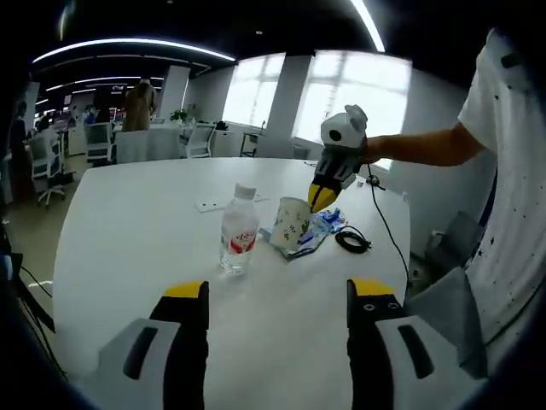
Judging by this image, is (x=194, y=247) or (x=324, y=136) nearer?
(x=324, y=136)

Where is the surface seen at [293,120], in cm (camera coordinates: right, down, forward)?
(28.1, -146.7, 295.8)

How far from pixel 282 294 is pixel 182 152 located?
252.0 centimetres

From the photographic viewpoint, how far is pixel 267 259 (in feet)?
1.266

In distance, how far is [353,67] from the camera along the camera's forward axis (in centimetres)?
209.1

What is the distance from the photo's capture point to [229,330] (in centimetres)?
21.0

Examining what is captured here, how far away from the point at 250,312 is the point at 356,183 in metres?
1.477

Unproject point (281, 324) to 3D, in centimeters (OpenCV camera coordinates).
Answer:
(0.5, 19.5, 24.3)

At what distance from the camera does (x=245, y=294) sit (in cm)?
28.5

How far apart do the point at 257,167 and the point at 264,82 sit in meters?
3.266

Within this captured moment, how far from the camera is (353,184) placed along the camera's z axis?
4.578 feet

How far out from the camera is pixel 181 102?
456.0 cm

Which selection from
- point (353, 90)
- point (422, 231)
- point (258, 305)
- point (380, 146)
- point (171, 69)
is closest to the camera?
point (258, 305)

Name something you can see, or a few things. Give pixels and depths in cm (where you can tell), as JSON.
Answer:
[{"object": "blue-and-white packet", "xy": [322, 225], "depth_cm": 56.0}, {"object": "white table", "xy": [153, 248], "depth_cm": 30.9}, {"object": "white shirt", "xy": [512, 170]}, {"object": "clear bottle", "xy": [240, 228]}, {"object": "white paper cup", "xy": [292, 224], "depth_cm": 28.6}, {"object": "coiled black cable", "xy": [352, 240]}]

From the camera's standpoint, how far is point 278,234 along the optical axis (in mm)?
290

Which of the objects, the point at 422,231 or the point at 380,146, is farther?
the point at 422,231

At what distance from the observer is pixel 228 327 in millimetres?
215

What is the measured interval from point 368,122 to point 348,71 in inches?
38.37
